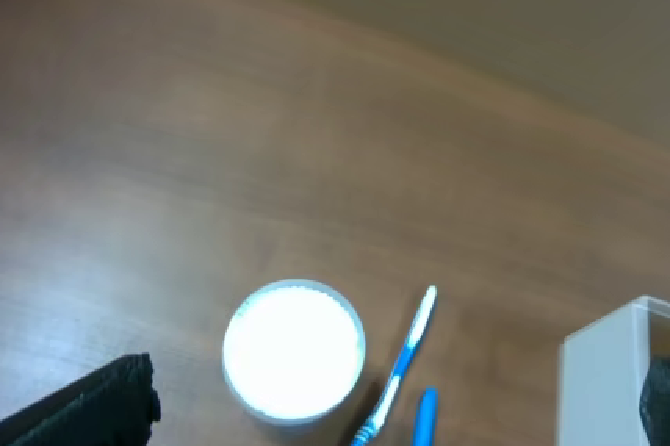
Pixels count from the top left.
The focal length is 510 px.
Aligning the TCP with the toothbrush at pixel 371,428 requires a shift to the left.
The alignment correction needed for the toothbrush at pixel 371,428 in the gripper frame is 2.1cm left and 21.8cm down.
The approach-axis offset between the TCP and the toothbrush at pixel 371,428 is 17.1cm.
